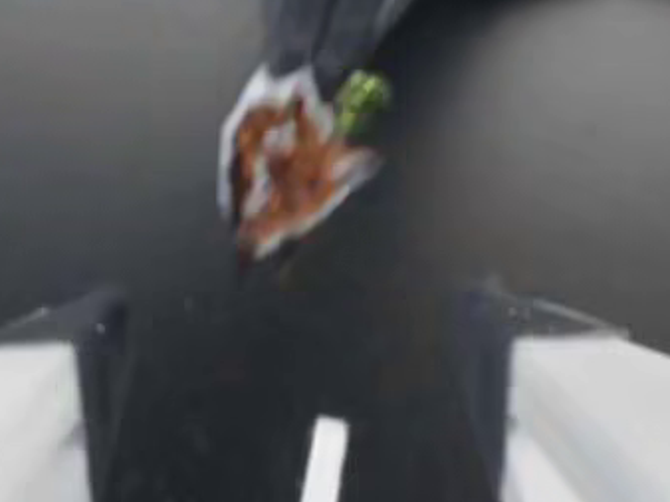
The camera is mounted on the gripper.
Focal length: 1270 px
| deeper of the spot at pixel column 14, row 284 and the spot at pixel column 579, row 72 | spot at pixel column 579, row 72 |
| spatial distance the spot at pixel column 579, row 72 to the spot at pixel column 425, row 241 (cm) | 14 |
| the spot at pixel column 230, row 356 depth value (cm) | 40 |
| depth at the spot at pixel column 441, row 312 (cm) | 43 |
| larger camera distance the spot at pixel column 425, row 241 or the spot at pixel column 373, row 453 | spot at pixel column 425, row 241 |
